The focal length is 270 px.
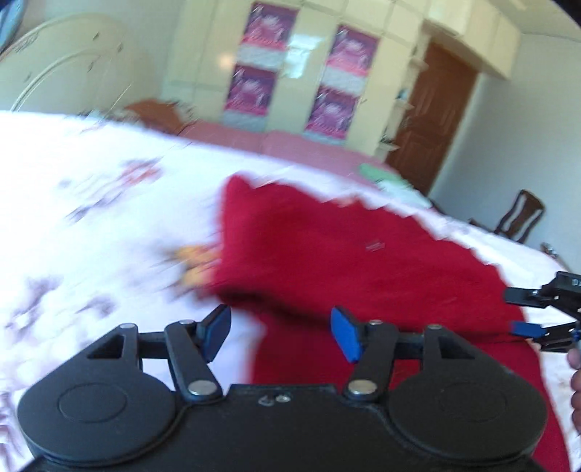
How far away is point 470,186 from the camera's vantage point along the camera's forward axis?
2.52 m

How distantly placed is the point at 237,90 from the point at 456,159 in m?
2.68

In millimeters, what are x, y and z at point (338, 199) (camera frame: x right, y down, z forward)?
(72, -60, 351)

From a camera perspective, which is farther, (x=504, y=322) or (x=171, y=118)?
(x=171, y=118)

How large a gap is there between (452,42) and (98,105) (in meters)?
3.18

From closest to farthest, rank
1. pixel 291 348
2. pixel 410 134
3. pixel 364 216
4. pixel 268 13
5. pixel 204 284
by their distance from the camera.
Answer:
pixel 291 348, pixel 204 284, pixel 364 216, pixel 268 13, pixel 410 134

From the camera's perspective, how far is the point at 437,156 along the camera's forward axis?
2.85m

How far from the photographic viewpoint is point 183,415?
0.167ft

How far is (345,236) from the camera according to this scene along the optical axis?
0.804 ft

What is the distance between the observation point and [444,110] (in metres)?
2.50

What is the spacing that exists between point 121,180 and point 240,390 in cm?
28.5

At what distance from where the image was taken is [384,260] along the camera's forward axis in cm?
22.8

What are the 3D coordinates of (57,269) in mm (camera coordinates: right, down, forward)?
(-167, 18, 145)

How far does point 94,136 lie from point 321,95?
2196 mm

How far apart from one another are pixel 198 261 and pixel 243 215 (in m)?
0.05

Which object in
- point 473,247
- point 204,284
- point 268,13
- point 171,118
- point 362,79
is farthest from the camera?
point 362,79

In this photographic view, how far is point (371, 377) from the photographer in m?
0.06

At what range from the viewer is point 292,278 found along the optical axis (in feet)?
0.58

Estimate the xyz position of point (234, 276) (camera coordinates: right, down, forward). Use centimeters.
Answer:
(-3.1, 1.9, 16.3)

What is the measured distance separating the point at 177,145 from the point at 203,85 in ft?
7.01

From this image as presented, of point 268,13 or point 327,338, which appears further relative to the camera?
point 268,13

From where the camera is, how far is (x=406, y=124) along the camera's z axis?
2.62 meters

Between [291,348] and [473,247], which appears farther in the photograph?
[473,247]
